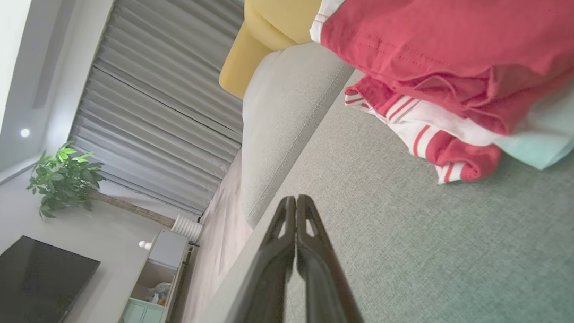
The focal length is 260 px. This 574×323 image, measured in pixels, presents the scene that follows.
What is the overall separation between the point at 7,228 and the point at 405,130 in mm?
3557

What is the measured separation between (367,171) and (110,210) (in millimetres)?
3807

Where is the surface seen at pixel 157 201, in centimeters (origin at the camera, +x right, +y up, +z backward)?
(-193.0, -59.5, -392.1)

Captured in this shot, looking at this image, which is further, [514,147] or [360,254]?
[360,254]

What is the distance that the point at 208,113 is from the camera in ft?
11.88

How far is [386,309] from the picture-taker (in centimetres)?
14.9

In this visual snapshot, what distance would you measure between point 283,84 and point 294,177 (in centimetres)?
55.4

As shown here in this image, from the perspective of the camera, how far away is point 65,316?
77.12 inches

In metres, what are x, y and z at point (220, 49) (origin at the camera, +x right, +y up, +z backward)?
(-0.828, 1.381, -3.382)

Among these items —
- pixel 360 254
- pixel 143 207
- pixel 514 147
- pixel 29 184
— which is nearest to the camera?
pixel 514 147

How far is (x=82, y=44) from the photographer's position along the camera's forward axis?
3.06 m

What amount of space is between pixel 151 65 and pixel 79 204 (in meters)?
1.85

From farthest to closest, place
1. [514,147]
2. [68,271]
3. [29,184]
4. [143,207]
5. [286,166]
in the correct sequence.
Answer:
[143,207] → [29,184] → [68,271] → [286,166] → [514,147]

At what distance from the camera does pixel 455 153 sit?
0.466 ft

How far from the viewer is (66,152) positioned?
9.803 ft

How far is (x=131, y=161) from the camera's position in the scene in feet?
12.12

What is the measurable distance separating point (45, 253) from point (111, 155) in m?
1.61

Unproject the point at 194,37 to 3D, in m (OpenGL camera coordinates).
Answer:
(-1.113, 1.492, -3.299)

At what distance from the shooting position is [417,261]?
0.15 m

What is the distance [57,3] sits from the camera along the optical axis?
259.1 centimetres

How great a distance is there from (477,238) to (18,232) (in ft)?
11.68

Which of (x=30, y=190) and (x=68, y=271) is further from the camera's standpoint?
(x=30, y=190)

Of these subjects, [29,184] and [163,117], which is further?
[163,117]
